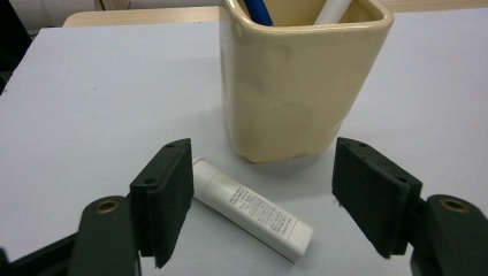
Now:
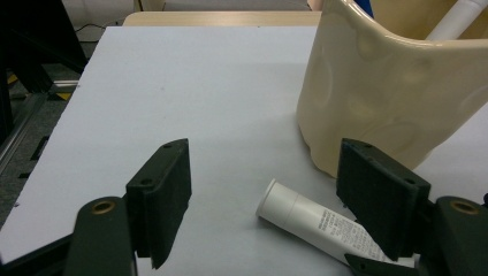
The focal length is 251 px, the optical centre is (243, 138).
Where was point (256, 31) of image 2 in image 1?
[196, 27]
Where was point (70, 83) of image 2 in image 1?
hidden
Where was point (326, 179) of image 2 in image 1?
[246, 164]
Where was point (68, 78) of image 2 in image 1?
hidden
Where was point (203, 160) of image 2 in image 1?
[129, 155]
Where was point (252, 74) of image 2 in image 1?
[188, 69]
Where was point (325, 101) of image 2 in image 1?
[229, 90]
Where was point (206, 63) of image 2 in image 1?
[143, 61]
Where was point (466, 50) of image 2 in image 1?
[318, 34]
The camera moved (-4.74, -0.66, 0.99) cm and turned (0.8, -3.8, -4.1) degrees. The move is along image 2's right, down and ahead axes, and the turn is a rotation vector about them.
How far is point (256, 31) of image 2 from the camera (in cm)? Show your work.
Match in image 1: (196, 27)
Lens distortion: small
Corrected for the turn = (196, 27) rotated by (-0.8, 3.8, 4.1) degrees = (221, 30)
Parallax in x = 221 − 256 = -35 px
Pixels from centre = 221 − 243 = -22 px
Depth = (focal length × move right − pixels from centre × move ahead) ÷ parallax = (251 × (-4.74) − (-22) × 0.99) ÷ (-35) = (-1189.74 − (-21.78)) ÷ (-35) = -1167.96 ÷ (-35) = 33.4 cm
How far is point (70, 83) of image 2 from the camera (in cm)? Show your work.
Match in image 1: hidden, so can't triangulate
Depth by eye ≈ 125.8 cm
